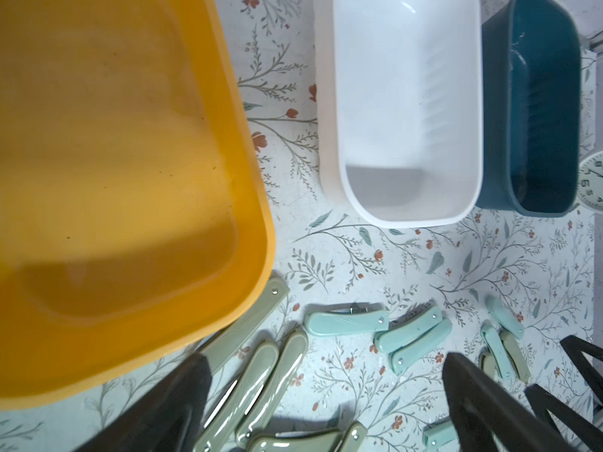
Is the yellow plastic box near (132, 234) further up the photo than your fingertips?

Yes.

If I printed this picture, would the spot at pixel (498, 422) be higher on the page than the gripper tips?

No.

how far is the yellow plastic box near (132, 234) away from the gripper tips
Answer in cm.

Estimated at 17.3 centimetres.

